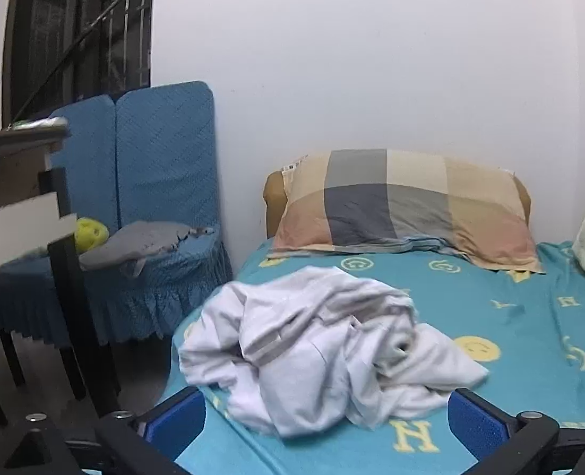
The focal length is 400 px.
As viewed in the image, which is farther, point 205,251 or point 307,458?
point 205,251

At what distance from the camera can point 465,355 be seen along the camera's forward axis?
423 millimetres

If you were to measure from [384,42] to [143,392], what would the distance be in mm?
1360

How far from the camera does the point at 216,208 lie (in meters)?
1.358

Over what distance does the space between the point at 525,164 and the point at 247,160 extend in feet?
3.162

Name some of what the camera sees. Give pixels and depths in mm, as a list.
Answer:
- teal sheet [536, 346]: 504 mm
- checked pillow [404, 206]: 1020 mm
- crumpled white garment [325, 351]: 354 mm

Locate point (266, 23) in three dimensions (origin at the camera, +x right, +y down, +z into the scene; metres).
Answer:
(-0.104, -0.745, 1.228)

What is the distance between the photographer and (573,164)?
1.167 metres

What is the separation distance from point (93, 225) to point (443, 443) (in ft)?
3.639

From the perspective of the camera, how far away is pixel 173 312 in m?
1.022

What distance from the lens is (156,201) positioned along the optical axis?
1317mm

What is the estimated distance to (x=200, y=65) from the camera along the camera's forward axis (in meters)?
1.294

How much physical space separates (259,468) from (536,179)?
1.322 m

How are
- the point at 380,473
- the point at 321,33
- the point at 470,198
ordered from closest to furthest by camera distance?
the point at 380,473 < the point at 470,198 < the point at 321,33

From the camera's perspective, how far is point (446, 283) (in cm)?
75.6

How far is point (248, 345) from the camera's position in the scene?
0.401 meters

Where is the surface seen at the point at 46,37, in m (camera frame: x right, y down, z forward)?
(-1.148, -0.975, 1.413)

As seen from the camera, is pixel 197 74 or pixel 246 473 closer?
pixel 246 473
